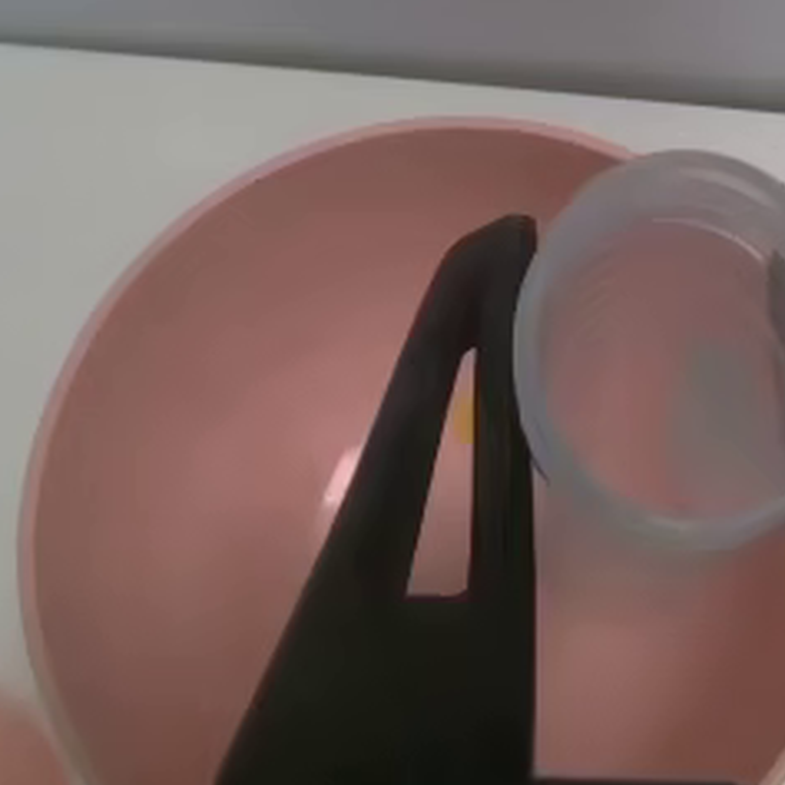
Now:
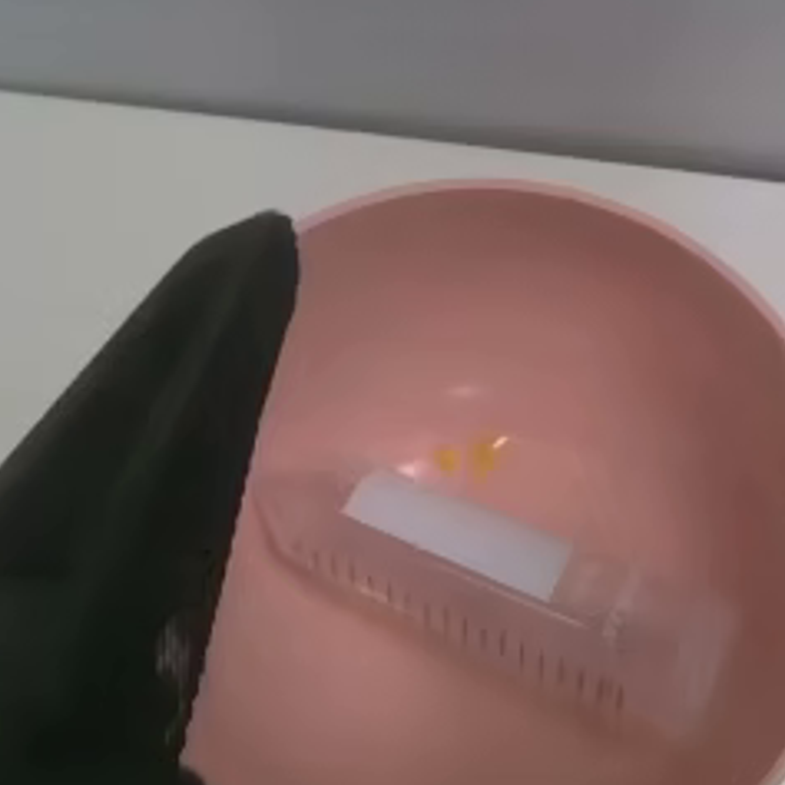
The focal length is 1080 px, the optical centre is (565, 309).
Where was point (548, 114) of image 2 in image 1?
[537, 47]
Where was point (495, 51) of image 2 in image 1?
out of view
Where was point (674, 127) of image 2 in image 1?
[674, 57]
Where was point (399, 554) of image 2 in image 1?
hidden
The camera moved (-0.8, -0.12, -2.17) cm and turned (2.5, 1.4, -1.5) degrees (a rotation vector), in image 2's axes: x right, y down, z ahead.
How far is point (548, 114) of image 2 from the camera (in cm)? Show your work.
In image 1: (537, 47)
Lens distortion: small
With the camera's turn undone = (537, 47) rotated by (-2.5, -1.4, 1.5) degrees = (517, 95)
Shift in x = 517 − 548 = -31 px
Pixels from centre = 517 − 565 = -48 px
Depth = (focal length × move right − pixels from centre × move ahead) ÷ shift = (1080 × (-0.8) − (-48) × (-2.17)) ÷ (-31) = (-864 − 104.16) ÷ (-31) = -968.16 ÷ (-31) = 31.2 cm
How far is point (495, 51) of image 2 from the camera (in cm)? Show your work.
In image 1: out of view, so can't triangulate
Estimated depth ≈ 29.9 cm
